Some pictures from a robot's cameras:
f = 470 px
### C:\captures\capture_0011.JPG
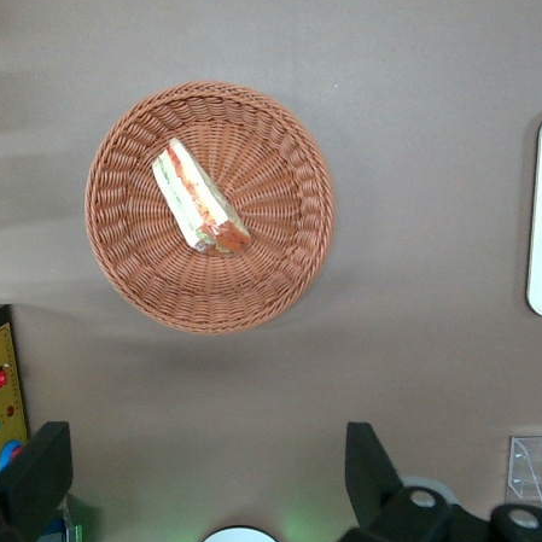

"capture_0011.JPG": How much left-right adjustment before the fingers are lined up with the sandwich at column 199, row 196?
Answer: 0.037 metres left
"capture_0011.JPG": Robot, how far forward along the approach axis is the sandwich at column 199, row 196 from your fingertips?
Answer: 0.357 metres
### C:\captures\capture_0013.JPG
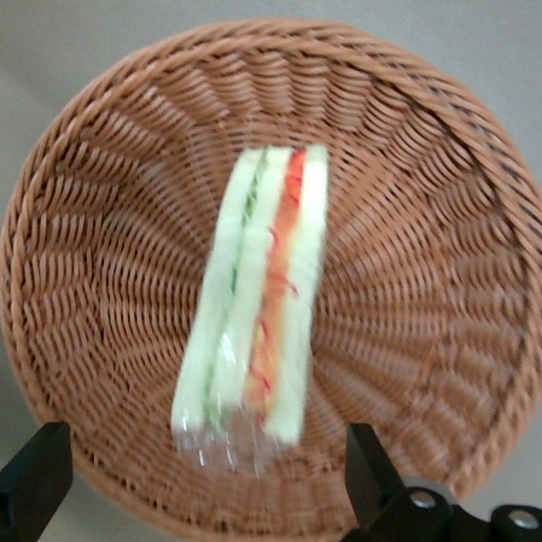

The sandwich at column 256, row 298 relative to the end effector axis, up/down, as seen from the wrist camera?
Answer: 0.038 metres up
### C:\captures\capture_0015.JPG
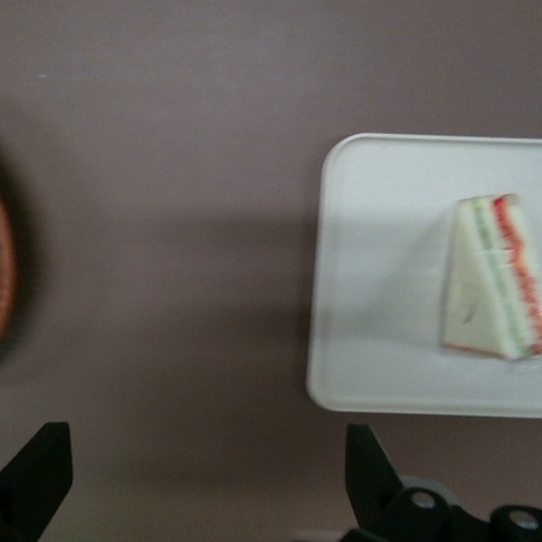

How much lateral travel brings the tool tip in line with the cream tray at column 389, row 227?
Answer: 0.141 metres right
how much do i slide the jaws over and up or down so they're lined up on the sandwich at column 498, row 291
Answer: 0.213 metres right and 0.009 metres up
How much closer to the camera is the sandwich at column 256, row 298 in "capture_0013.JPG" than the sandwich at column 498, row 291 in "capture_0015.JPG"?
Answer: 0.172 metres
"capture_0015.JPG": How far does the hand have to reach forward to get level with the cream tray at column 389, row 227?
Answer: 0.268 metres
